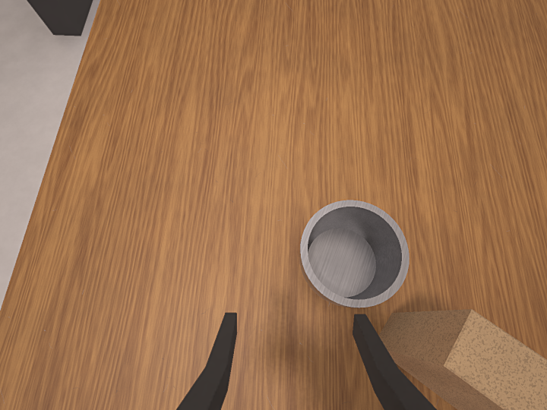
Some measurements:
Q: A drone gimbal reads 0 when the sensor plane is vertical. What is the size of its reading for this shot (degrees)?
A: 70
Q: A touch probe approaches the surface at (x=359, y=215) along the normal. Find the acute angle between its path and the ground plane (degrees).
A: 3
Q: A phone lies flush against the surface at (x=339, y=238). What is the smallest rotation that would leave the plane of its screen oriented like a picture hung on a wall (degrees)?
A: 90
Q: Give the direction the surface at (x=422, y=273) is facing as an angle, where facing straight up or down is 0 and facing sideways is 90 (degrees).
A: 0
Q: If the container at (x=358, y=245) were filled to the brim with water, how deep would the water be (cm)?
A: 4.1
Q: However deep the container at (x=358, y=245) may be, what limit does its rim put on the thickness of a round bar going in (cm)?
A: 6.0
